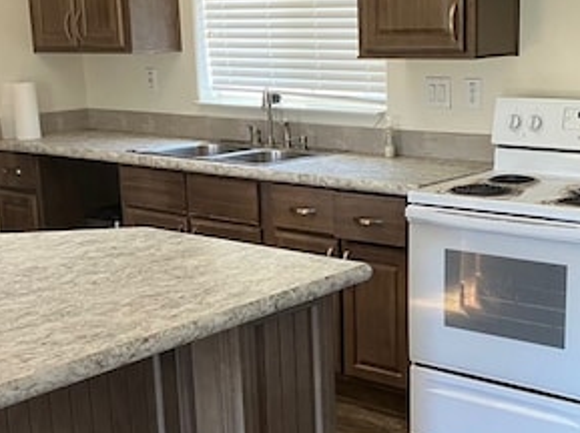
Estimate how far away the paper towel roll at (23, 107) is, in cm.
491.4
